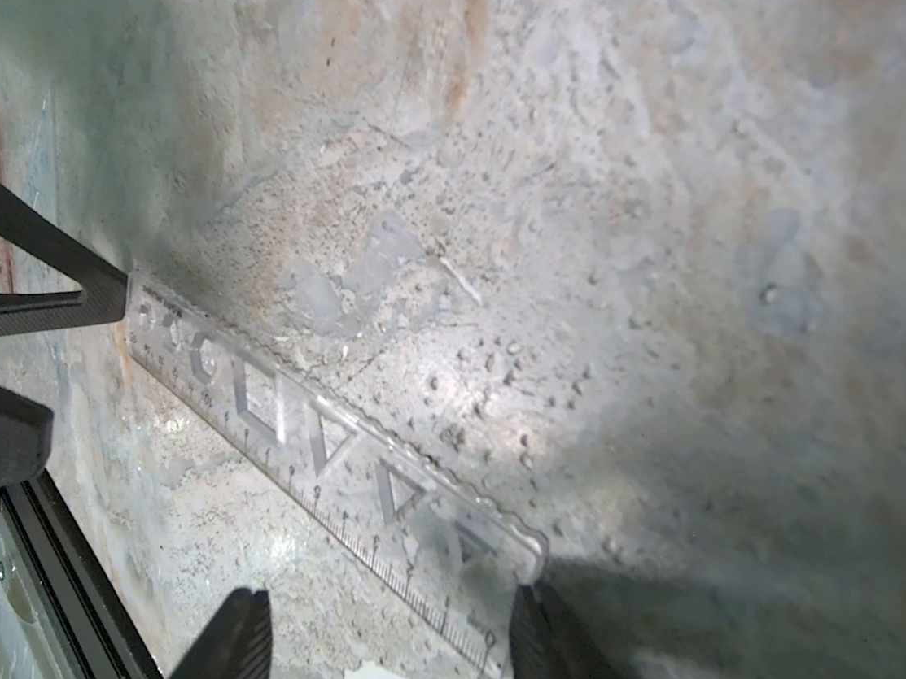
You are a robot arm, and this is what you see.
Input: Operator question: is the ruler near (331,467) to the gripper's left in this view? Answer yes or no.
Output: yes
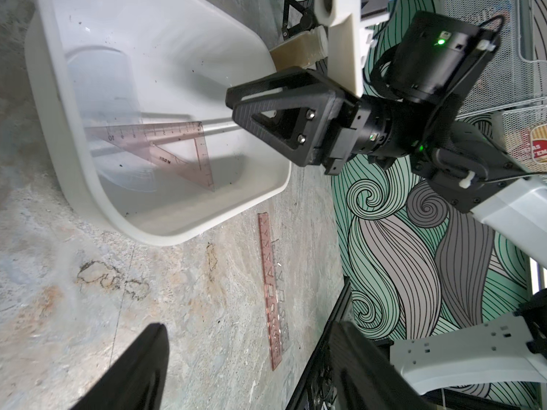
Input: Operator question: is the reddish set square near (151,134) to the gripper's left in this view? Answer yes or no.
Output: yes
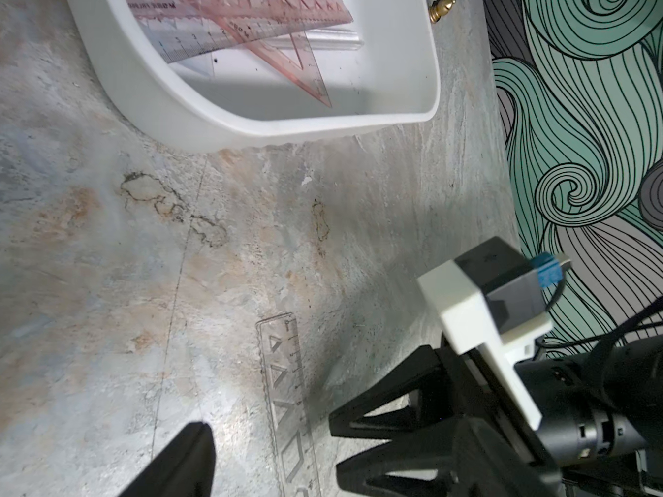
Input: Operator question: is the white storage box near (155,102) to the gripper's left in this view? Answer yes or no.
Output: yes
